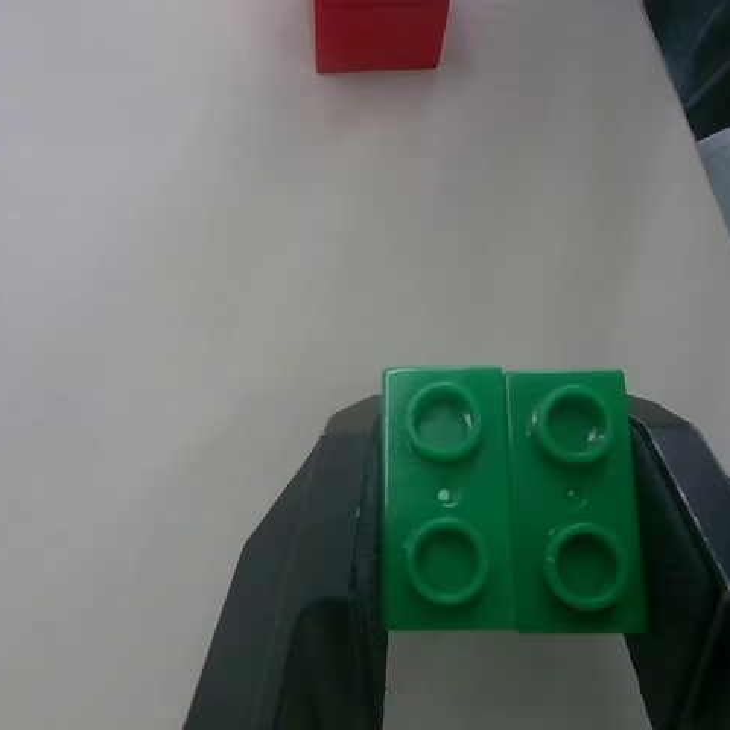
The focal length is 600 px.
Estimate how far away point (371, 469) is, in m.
0.075
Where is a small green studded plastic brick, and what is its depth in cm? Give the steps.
Location: (446, 569)
Edges: (447, 368), (447, 628)
Size in the image = 628 − 368 = 260 px
Actual size ≈ 3.2 cm
Distance from the camera = focal length × actual size ÷ size in the image = 600 × 3.2 ÷ 260 = 7.4 cm
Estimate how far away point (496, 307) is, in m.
0.121
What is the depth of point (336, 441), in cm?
7.7
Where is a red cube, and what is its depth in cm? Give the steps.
Location: (376, 34)
Edges: (315, 36), (443, 36)
Size in the image = 443 − 315 = 128 px
Actual size ≈ 3.0 cm
Distance from the camera = focal length × actual size ÷ size in the image = 600 × 3.0 ÷ 128 = 14.1 cm
